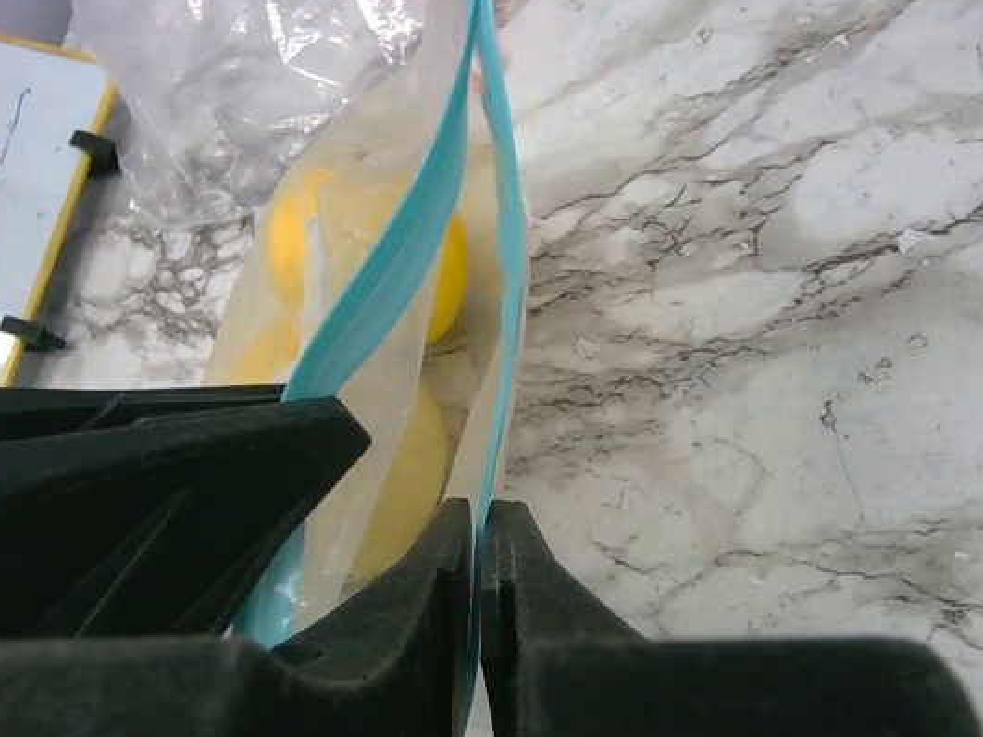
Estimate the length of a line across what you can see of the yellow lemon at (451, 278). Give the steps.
True size ≈ 5.1 cm
Edge pixels: (442, 336), (461, 224)
Size in the image = √((461 − 442)² + (336 − 224)²) = 114 px
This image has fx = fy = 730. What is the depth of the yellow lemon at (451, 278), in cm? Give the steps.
Depth = focal length × true size / size in the image = 730 × 5.1 / 114 = 32.7 cm
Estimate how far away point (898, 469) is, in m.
0.229
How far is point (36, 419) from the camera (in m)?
0.121
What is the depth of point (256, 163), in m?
0.462
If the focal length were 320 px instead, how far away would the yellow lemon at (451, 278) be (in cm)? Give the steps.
Depth = focal length × true size / size in the image = 320 × 5.1 / 114 = 14.3 cm
